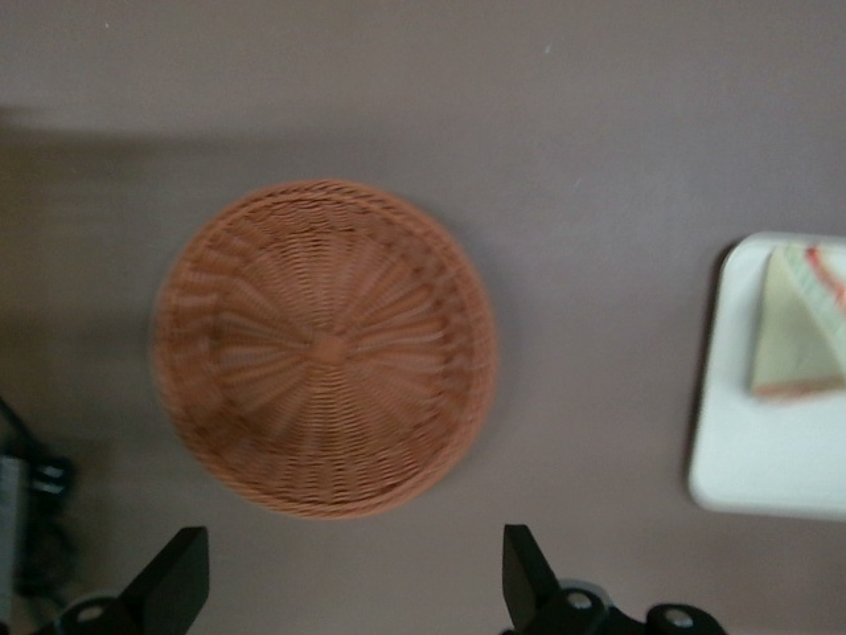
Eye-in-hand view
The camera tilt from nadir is 7 degrees.
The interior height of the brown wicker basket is 4.7 cm.
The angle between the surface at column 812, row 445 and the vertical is 89 degrees.
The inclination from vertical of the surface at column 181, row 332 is 30 degrees.
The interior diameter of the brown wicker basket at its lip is 27.5 cm.
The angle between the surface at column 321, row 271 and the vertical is 87 degrees.
